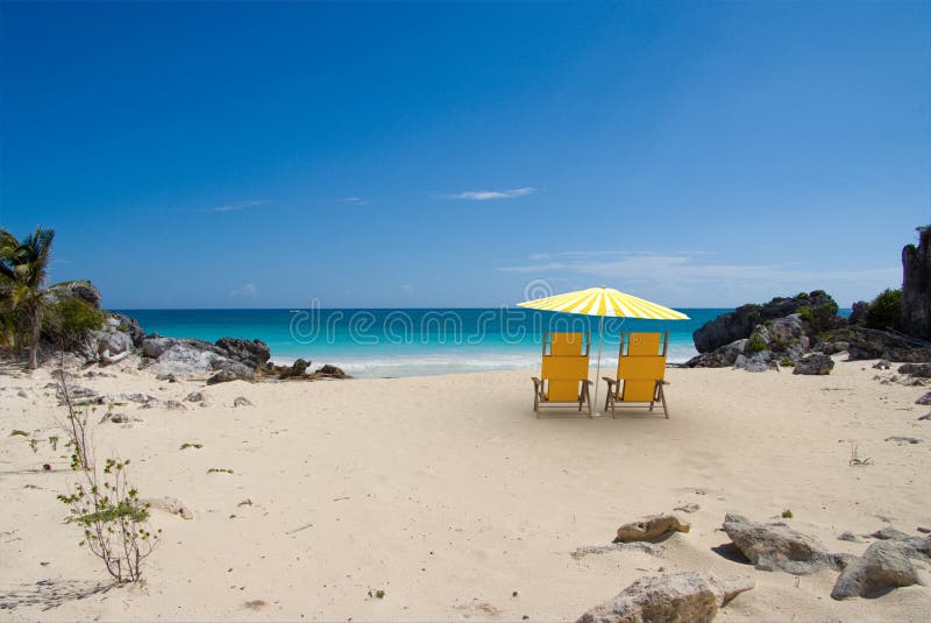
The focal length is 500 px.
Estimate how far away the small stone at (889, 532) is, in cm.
311.1
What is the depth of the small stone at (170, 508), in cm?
347.6
